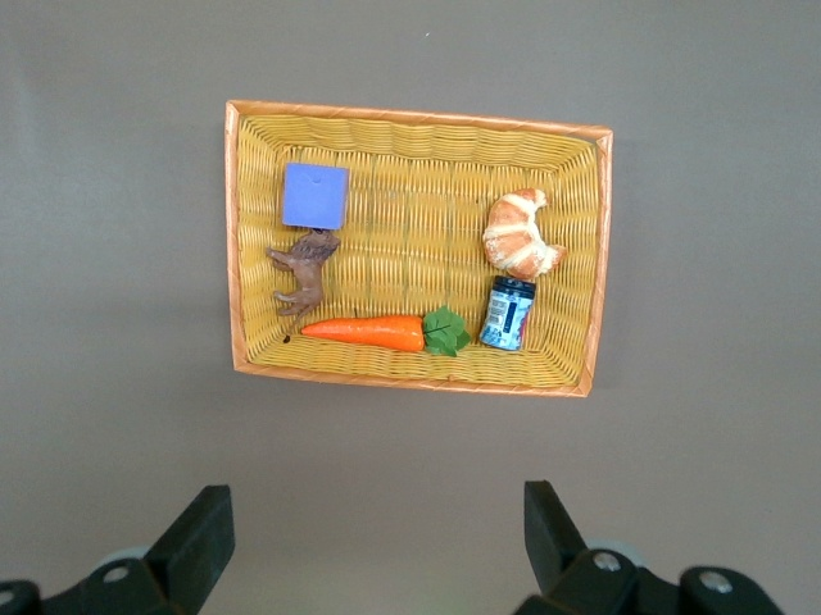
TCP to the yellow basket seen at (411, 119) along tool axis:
35.6 cm.
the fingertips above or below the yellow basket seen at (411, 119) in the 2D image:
Below.
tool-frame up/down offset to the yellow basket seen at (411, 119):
Up by 20.9 cm.
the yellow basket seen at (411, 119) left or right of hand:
Right.
